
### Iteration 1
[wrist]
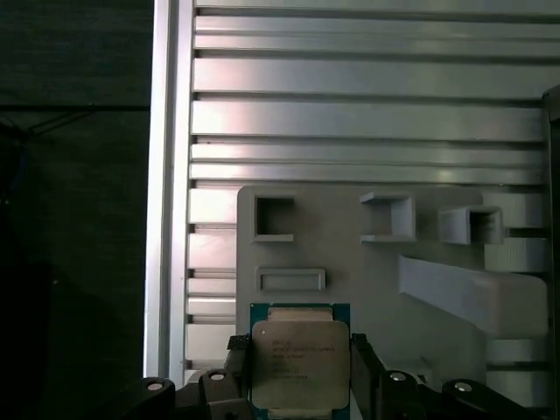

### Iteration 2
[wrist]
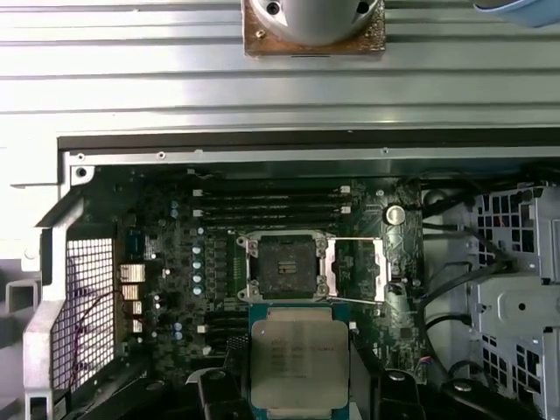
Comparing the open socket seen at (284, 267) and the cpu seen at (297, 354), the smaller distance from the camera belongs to the cpu.
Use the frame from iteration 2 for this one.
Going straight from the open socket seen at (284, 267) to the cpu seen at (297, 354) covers 8.2 inches.
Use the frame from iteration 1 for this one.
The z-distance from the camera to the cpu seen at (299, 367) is 5.9 inches.
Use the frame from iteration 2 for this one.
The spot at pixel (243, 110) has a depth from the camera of 15.2 inches.
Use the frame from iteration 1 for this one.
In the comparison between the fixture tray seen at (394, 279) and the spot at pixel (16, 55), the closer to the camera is the fixture tray seen at (394, 279).
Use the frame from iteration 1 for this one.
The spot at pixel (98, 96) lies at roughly 46.6 inches from the camera.
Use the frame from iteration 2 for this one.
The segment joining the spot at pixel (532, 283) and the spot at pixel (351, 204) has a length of 6.6 inches.
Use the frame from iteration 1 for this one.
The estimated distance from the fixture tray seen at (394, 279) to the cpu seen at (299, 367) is 7.0 inches.
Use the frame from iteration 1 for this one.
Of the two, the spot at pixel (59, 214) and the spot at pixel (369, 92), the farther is the spot at pixel (59, 214).
